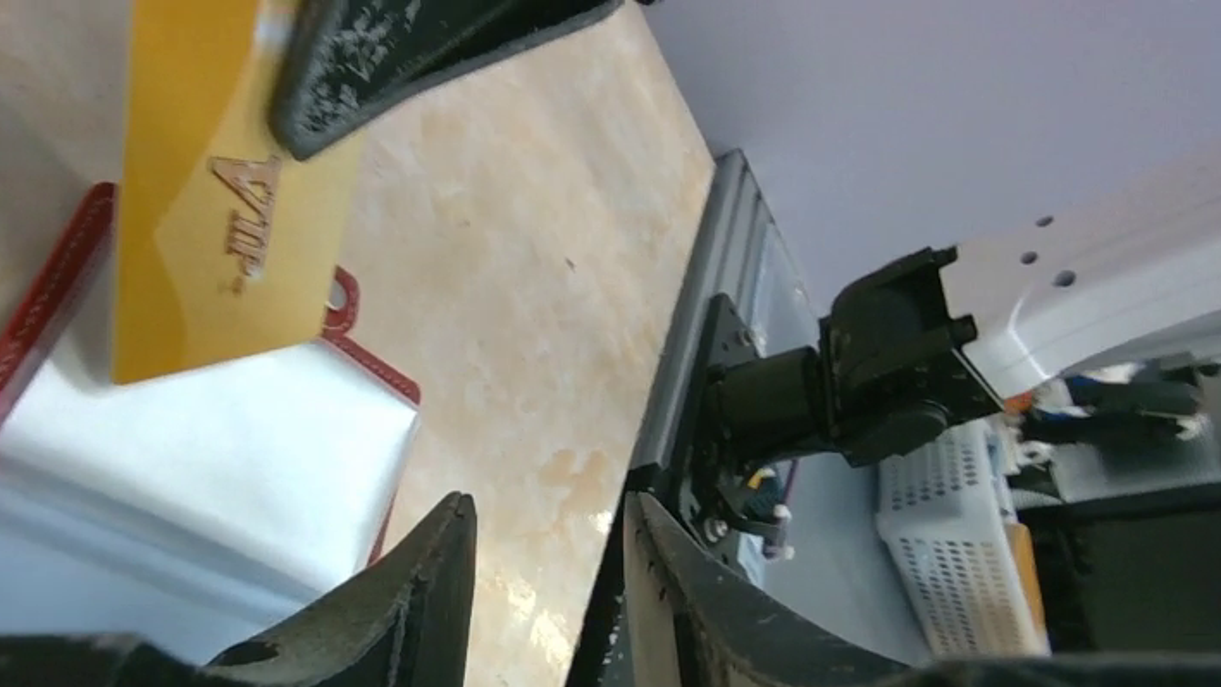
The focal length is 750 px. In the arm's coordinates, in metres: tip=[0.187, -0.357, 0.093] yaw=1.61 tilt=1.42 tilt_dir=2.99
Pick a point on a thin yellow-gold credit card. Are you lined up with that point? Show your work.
Thin yellow-gold credit card: pixel (233, 214)
Spot straight below the gripper: (317, 570)
Error right in the image ≈ -0.061 m
Error up in the image ≈ 0.053 m
Image right, in the arm's axes = (cos(yaw), sin(yaw)) = (cos(1.61), sin(1.61)) = (-0.039, 0.999)
Image up, in the arm's axes = (-sin(yaw), cos(yaw)) = (-0.999, -0.039)
Move = error right × image right + error up × image up = -0.061 × (-0.039, 0.999) + 0.053 × (-0.999, -0.039) = (-0.051, -0.063) m
Target = tip + move = (0.187, -0.357) + (-0.051, -0.063) = (0.136, -0.420) m
Length of the move = √((-0.051)² + (-0.063)²) = 0.081 m
Lined up (within 0.02 m)? 0.081 ≥ 0.02, so no
